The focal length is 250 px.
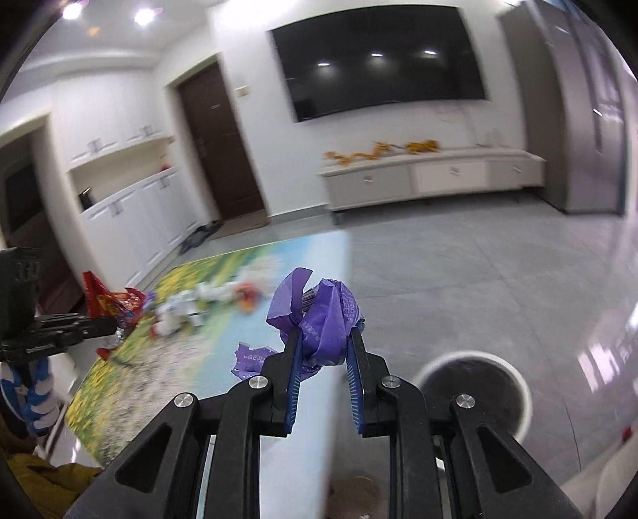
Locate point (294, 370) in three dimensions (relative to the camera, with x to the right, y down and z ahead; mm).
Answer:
(-11, 36, 85)

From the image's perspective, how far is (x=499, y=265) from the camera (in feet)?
3.167

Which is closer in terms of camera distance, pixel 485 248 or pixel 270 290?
pixel 270 290

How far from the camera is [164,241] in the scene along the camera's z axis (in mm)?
2180

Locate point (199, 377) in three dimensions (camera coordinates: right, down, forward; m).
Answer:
(-0.173, 0.145, 0.288)

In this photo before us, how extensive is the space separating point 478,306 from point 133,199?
2733 mm

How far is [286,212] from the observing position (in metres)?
2.166

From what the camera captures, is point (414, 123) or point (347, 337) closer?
point (347, 337)

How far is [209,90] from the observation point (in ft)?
6.644

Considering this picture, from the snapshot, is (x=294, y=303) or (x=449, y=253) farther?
(x=449, y=253)

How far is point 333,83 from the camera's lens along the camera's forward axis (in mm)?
1407

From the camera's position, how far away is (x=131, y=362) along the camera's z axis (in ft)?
1.125

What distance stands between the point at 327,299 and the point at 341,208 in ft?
5.559

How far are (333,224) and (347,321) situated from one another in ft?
5.800

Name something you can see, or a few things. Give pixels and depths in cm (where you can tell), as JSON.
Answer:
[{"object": "long white low cabinet", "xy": [431, 176], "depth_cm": 150.5}, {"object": "bunched purple plastic wrapper", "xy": [319, 315], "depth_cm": 11.1}, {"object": "wall-mounted black television", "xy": [379, 56]}, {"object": "dark liner", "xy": [475, 389], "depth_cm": 42.7}]

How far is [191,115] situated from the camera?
2.220 metres

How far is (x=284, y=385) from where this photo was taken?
3.00 inches

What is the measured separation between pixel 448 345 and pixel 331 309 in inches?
30.79
